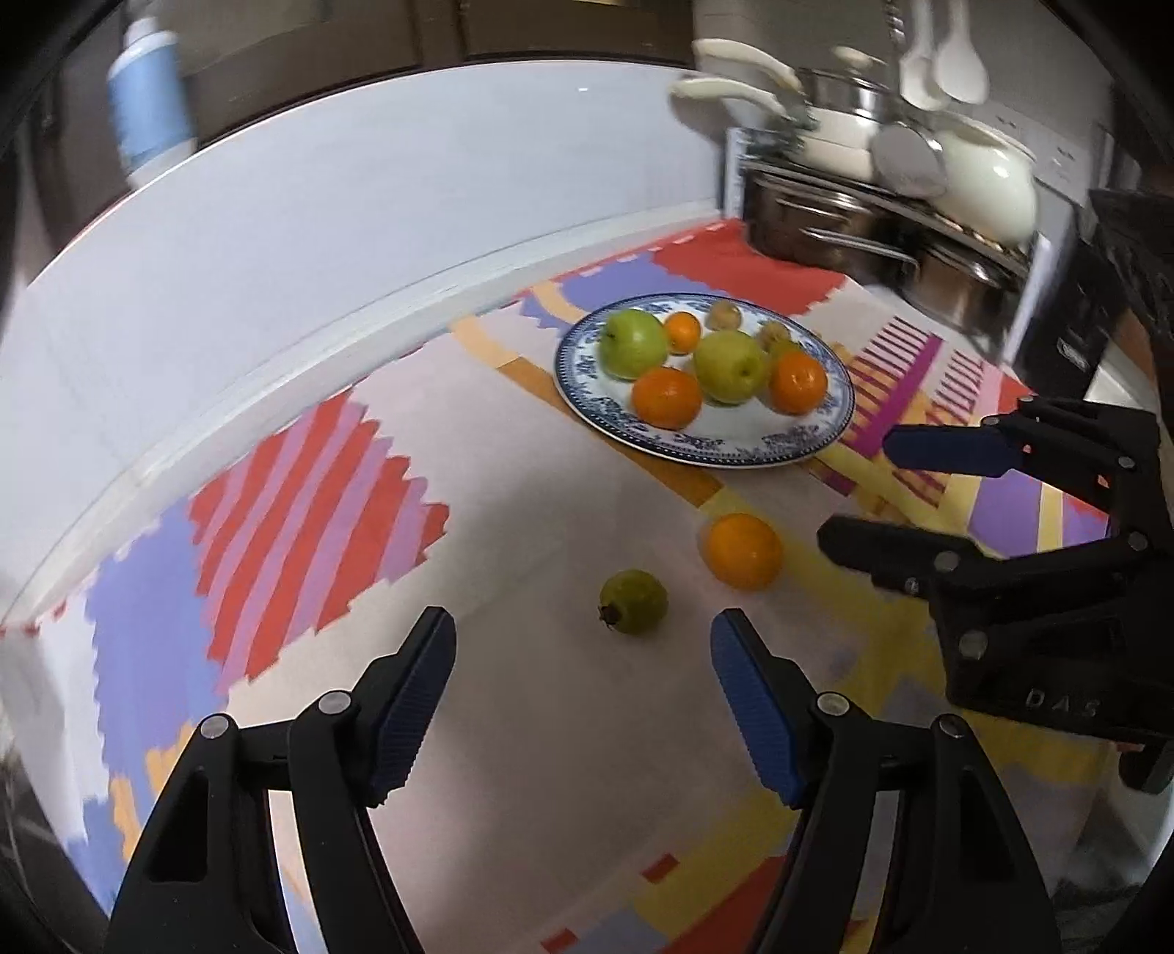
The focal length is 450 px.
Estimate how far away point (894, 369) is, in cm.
31.5
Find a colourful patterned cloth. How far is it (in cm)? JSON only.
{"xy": [585, 803], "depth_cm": 14.7}
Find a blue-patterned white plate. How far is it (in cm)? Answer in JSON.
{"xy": [752, 435], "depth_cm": 26.0}
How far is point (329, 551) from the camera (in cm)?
23.4
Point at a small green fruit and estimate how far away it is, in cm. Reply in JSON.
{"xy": [633, 601], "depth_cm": 18.0}
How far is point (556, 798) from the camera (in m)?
0.148
